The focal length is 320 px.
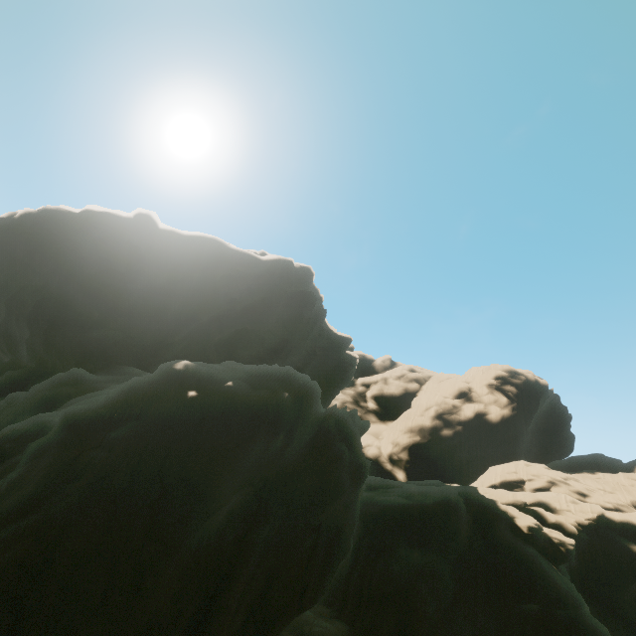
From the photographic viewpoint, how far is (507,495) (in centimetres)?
2494

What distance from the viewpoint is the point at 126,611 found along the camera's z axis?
10078mm

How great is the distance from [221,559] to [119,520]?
184 inches

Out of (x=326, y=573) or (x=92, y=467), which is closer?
(x=92, y=467)

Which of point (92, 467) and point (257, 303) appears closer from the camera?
point (92, 467)

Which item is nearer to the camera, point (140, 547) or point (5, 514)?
point (5, 514)

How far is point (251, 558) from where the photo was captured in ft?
42.0

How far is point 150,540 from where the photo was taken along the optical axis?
34.9ft

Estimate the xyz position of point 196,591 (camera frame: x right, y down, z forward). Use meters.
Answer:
(-4.58, 10.30, 11.97)

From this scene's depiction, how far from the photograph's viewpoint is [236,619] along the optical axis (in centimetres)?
1124

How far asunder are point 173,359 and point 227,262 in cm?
1156

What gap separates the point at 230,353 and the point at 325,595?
1992 centimetres

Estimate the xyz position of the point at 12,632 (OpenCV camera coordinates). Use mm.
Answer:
(-7740, 7967, 8055)

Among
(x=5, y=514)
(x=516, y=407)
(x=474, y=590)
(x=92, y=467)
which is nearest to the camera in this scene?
(x=5, y=514)

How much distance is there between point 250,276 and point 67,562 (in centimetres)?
2979

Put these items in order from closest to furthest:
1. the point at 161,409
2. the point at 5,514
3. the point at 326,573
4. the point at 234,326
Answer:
the point at 5,514
the point at 161,409
the point at 326,573
the point at 234,326

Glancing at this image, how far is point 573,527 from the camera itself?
75.7 feet

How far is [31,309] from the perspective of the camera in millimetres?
27219

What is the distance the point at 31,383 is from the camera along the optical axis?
26.4 meters

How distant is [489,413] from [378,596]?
6721 cm

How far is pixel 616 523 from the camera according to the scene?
86.9 ft

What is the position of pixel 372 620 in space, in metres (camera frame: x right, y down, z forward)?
(2.49, 13.92, 14.62)

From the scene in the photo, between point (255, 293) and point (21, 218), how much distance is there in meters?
22.8
